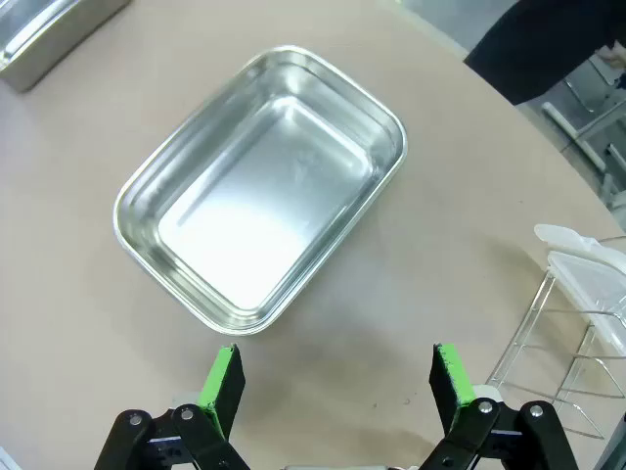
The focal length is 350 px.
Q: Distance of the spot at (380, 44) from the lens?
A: 12.1 inches
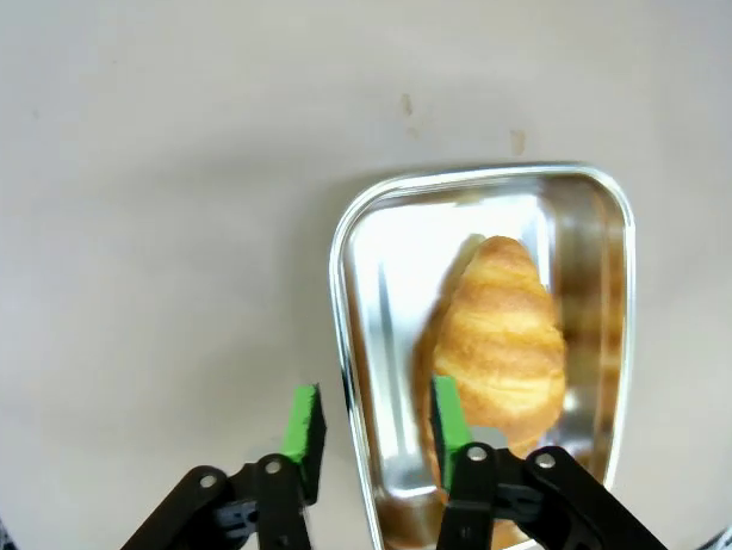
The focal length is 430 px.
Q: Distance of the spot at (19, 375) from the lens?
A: 7.3 inches
